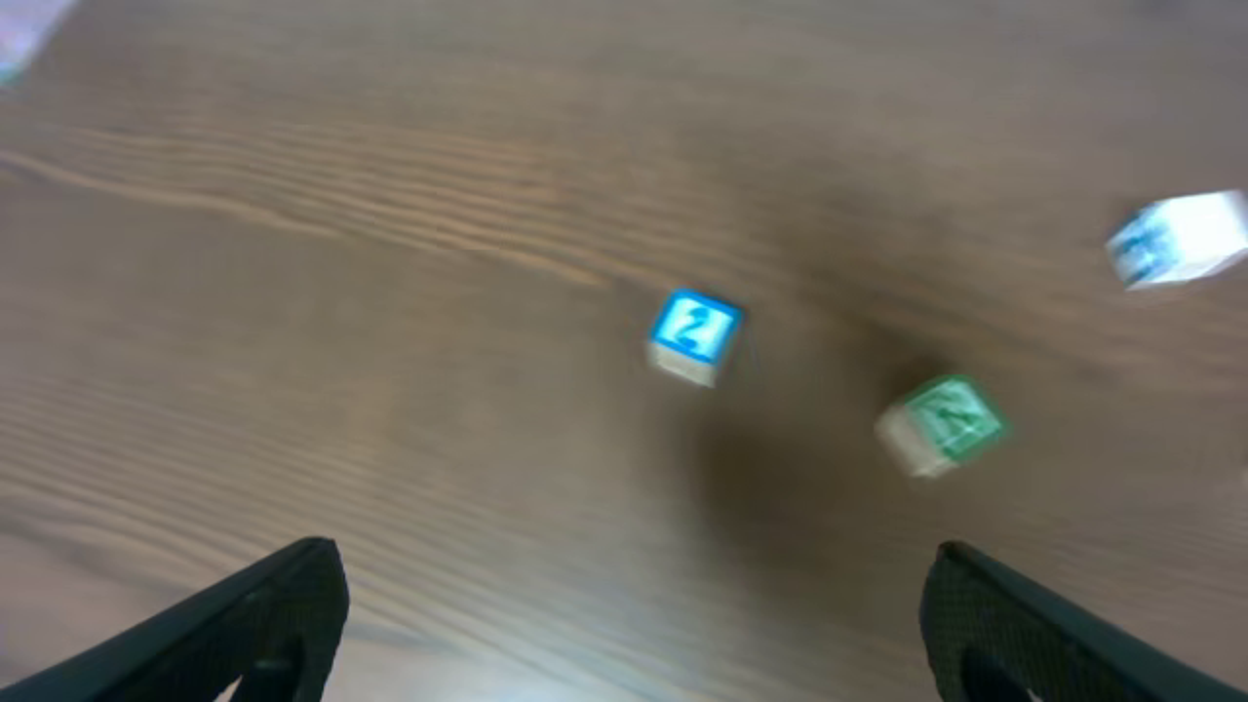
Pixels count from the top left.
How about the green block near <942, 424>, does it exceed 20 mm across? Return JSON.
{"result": true}
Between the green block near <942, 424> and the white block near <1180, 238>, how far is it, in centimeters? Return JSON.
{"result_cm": 14.2}
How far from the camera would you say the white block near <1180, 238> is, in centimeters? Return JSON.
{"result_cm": 27.5}
